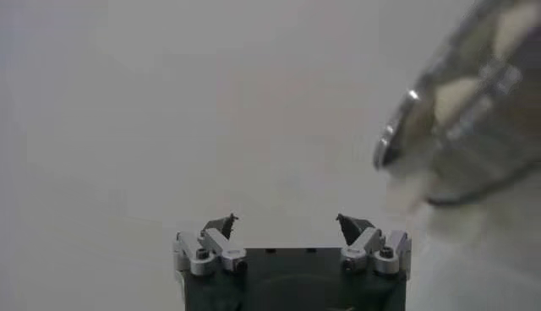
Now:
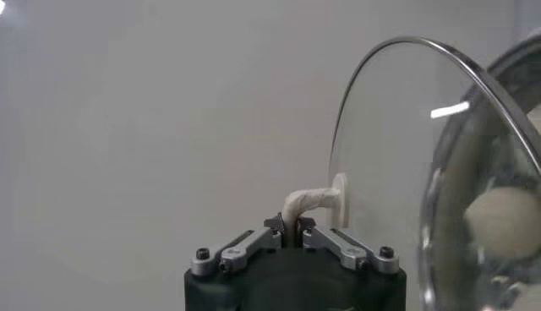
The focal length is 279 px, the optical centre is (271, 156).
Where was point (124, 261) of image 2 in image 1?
[147, 74]
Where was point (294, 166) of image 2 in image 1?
[314, 52]
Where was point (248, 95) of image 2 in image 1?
out of view
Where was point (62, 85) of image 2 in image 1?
out of view
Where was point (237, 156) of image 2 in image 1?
[270, 26]
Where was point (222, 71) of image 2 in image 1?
out of view
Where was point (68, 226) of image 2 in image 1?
[110, 28]
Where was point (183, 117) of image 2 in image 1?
out of view
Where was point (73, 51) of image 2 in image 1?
out of view
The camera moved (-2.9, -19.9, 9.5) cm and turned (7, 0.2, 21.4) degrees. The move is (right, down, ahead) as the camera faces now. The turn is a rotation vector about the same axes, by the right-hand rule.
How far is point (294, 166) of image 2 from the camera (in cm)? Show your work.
In image 1: (314, 52)
Lens distortion: small
Without the rotation = (314, 52) rotated by (-7, -0.2, -21.4) degrees = (278, 81)
Shift in y = 81 - 166 = -85 px
Pixels from centre = 81 - 156 = -75 px
Depth = (focal length × move down - pixels from centre × move ahead) / shift = (279 × (-19.9) - (-75) × 9.5) / (-85) = (-5552.1 - (-712.5)) / (-85) = -4839.6 / (-85) = 56.9 cm
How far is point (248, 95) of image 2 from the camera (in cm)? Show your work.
In image 1: out of view, so can't triangulate
Estimated depth ≈ 59.9 cm
